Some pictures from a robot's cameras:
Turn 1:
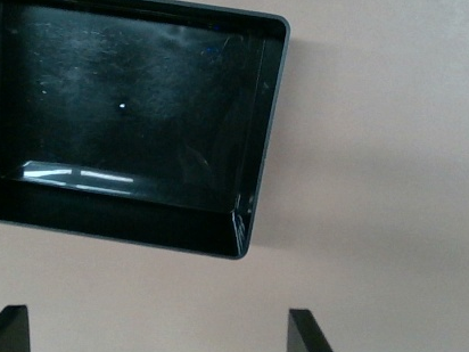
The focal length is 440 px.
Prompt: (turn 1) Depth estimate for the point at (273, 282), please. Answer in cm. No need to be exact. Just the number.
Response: 58

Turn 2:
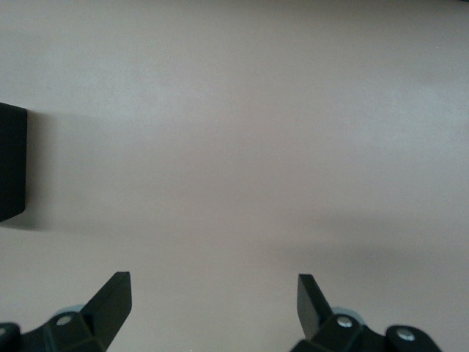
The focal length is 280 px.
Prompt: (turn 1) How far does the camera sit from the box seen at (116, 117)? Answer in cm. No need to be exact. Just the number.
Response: 51

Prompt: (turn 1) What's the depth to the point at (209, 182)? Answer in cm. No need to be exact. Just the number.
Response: 54

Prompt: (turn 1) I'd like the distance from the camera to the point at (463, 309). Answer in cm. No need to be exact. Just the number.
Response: 60

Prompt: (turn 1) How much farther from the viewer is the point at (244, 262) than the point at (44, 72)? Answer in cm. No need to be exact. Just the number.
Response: 8

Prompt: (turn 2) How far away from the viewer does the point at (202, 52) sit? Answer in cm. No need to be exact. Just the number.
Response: 55

